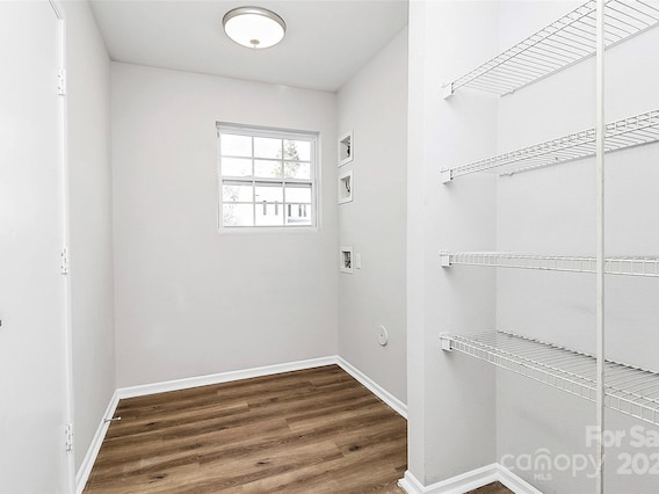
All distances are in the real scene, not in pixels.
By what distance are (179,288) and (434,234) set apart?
7.09 feet

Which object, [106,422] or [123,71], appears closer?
[106,422]

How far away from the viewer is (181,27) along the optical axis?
230 centimetres

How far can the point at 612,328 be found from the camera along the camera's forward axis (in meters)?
1.28

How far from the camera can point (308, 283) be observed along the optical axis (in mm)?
3296

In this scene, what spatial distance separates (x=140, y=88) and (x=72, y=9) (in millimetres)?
1073

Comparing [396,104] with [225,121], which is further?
[225,121]

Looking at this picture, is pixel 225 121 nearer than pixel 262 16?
No

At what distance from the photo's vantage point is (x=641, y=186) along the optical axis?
1.19 metres

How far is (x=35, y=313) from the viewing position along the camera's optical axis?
4.15 ft

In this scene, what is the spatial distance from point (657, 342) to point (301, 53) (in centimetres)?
259

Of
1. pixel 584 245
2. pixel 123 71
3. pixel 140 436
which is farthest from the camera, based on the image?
pixel 123 71

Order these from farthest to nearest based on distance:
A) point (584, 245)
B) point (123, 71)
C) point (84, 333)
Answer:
point (123, 71), point (84, 333), point (584, 245)

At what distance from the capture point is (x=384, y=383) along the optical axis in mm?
2657

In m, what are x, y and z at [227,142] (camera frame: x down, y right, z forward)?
(-0.91, -0.88, 3.15)

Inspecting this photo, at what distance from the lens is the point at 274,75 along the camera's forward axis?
9.77 ft

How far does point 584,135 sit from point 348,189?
7.36 ft

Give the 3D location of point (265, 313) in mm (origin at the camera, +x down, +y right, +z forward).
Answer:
(582, -560, 3164)

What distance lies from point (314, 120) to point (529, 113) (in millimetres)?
2061

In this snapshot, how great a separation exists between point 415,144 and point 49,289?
161cm

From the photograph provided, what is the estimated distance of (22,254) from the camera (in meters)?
1.17

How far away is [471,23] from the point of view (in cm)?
165

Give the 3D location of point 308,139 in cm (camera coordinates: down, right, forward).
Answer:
(-101, -20, 339)
